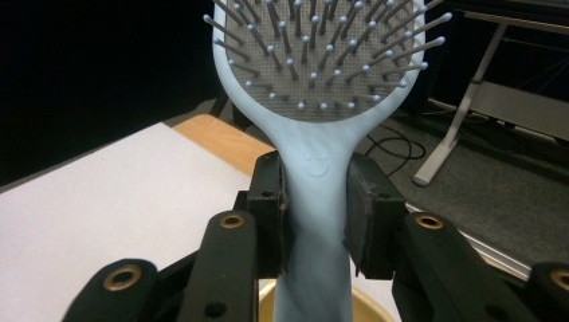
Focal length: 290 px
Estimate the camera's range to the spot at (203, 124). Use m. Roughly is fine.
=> Approx. 0.57 meters
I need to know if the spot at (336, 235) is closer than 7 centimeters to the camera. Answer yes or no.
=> No
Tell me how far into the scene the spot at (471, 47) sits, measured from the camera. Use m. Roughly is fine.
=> Approx. 1.51 meters
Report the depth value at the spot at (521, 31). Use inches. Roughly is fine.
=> Approx. 48 inches
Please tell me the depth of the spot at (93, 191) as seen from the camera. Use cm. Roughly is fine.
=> Approx. 40 centimeters
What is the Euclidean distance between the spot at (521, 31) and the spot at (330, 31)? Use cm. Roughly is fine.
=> Approx. 158 centimeters
